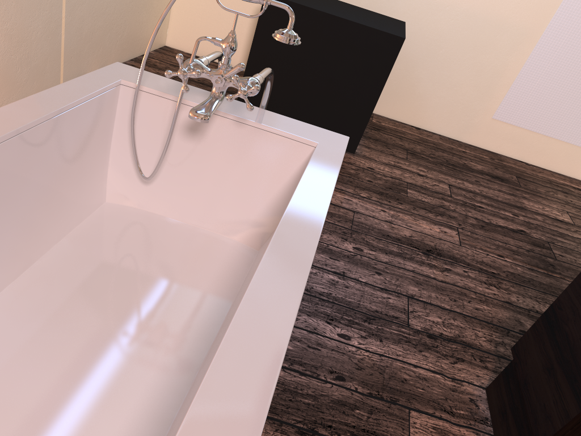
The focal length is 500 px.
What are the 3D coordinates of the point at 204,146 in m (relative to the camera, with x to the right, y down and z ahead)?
(-0.27, -0.29, 1.56)

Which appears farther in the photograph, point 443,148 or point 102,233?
point 443,148

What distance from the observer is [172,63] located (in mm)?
4009

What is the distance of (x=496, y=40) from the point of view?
387 centimetres

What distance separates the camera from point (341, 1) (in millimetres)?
3650

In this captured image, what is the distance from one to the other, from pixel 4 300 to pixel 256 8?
356 centimetres

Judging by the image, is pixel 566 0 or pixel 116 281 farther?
pixel 566 0

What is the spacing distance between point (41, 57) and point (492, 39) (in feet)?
10.4

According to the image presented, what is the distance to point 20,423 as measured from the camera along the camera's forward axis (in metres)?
0.96

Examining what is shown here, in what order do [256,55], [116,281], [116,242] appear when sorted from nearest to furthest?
[116,281] < [116,242] < [256,55]

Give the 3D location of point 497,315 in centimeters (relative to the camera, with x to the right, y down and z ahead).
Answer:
(92, 34, 224)

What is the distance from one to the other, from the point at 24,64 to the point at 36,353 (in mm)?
2098

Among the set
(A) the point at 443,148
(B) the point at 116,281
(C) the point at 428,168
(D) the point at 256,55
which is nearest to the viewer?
(B) the point at 116,281

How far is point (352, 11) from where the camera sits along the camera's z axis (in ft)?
11.0

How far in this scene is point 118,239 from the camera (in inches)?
58.1

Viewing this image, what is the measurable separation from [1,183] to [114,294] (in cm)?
37

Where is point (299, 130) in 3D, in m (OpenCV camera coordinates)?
(0.03, -0.33, 1.56)

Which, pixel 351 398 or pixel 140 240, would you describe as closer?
pixel 140 240

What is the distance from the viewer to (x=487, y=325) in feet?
7.09

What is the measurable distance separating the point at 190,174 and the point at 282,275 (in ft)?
2.61

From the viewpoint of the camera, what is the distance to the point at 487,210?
3.20 meters

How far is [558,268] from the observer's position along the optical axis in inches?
110

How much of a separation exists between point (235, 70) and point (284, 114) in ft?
7.01
